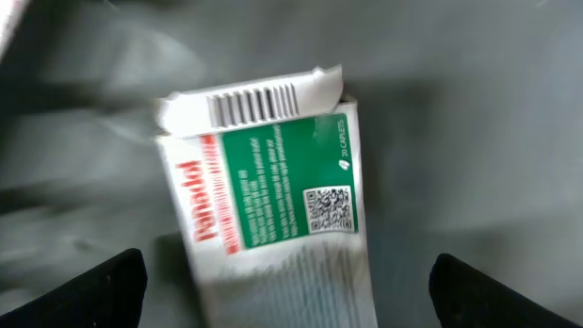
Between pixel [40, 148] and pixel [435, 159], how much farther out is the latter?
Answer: 0.029 metres
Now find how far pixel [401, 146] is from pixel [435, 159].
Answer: 0.016 metres
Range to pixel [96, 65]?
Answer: 0.088 metres
